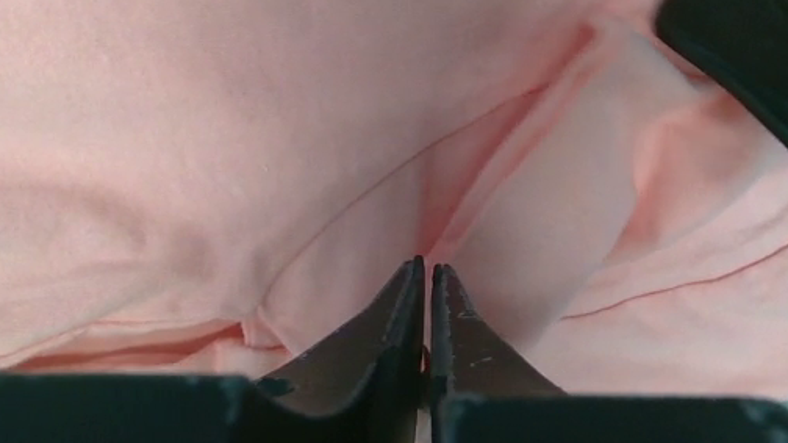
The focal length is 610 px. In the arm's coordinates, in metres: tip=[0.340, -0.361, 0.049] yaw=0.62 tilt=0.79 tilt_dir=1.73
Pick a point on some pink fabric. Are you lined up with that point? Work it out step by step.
Pink fabric: pixel (272, 63)
Spot straight below the gripper: (400, 255)
Error right in the picture ≈ -0.032 m
Error up in the picture ≈ 0.050 m
Picture right, in the arm's axes = (cos(yaw), sin(yaw)) = (cos(0.62), sin(0.62)) = (0.814, 0.581)
Picture up, in the arm's axes = (-sin(yaw), cos(yaw)) = (-0.581, 0.814)
Move = error right × picture right + error up × picture up = -0.032 × (0.814, 0.581) + 0.050 × (-0.581, 0.814) = (-0.055, 0.022) m
Goal = tip + move = (0.340, -0.361) + (-0.055, 0.022) = (0.285, -0.339) m
Distance to move = √((-0.055)² + 0.022²) = 0.059 m
Lined up (within 0.02 m)? 0.059 ≥ 0.02, so no
